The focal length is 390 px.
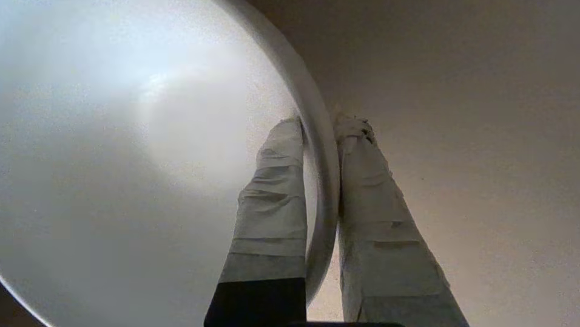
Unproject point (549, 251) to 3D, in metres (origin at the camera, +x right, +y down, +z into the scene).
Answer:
(0.088, 0.030, 0.133)

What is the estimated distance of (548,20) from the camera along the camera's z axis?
0.128 metres

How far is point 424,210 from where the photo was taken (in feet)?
0.472

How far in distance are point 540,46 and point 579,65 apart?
0.013m

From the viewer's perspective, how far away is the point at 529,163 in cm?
13.3

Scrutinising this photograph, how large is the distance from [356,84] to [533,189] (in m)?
0.071

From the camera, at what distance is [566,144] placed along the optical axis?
5.08 inches

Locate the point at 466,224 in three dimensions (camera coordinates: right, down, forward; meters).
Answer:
(0.063, 0.022, 0.140)

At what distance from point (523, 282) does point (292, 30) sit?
0.123m

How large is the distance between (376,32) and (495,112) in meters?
0.050

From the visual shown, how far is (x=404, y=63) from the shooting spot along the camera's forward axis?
0.141 m

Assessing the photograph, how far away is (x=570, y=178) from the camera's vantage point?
0.129m

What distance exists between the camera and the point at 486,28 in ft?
0.437

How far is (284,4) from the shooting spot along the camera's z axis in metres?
0.150

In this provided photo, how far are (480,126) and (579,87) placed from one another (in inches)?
1.26

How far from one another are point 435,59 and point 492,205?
5.5 centimetres

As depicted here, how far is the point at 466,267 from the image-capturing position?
0.462ft

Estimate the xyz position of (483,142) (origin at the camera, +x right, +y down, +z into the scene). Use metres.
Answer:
(0.067, -0.007, 0.137)
